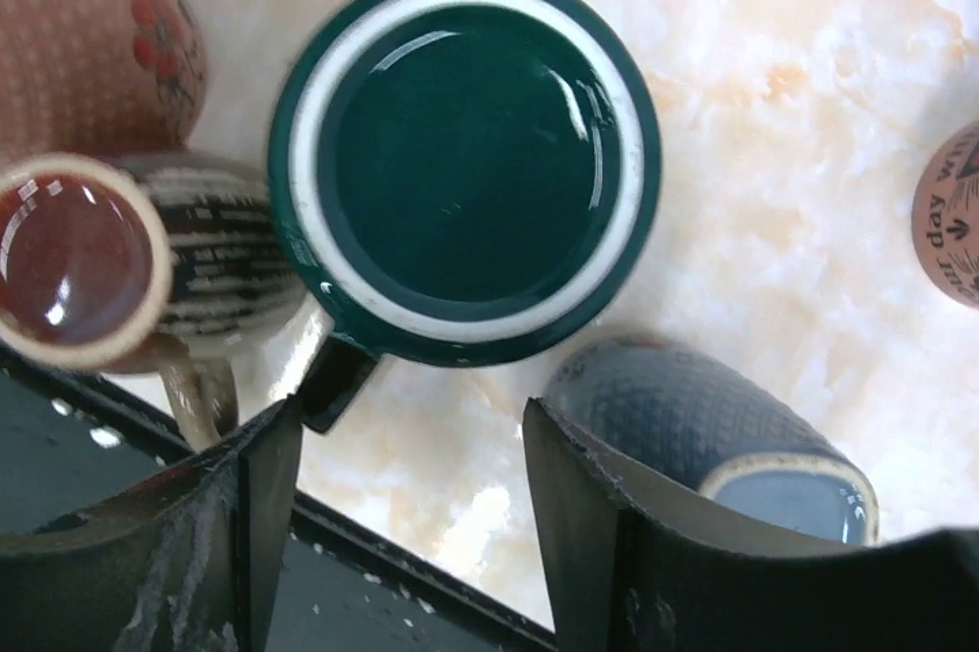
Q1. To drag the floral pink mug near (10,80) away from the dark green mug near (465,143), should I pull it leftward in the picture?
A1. yes

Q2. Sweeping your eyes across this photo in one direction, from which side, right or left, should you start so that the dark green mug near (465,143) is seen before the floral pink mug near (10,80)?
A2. right

